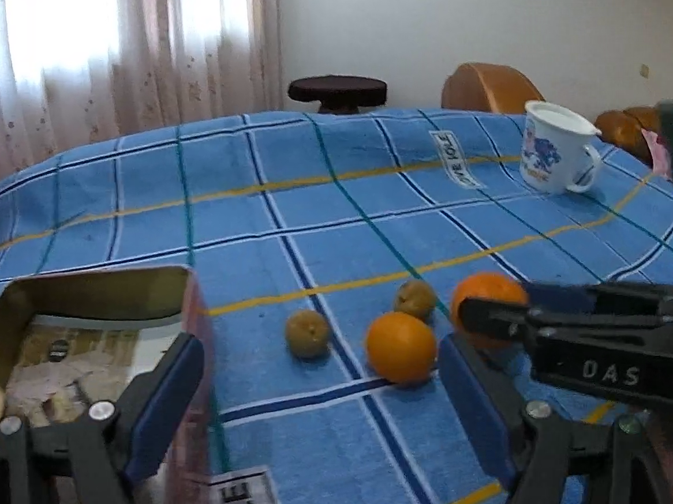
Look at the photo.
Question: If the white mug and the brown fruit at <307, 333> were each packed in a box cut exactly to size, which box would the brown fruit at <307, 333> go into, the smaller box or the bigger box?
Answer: The smaller box.

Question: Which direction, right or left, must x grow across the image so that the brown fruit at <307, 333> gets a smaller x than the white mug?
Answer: Right.

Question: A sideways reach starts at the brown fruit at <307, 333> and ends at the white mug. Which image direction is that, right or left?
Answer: Right.

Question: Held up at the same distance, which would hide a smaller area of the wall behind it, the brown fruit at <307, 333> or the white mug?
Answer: The brown fruit.

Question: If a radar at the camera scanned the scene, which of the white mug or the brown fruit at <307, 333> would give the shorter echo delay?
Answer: The brown fruit.

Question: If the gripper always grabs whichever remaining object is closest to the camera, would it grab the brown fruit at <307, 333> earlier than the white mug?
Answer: Yes.

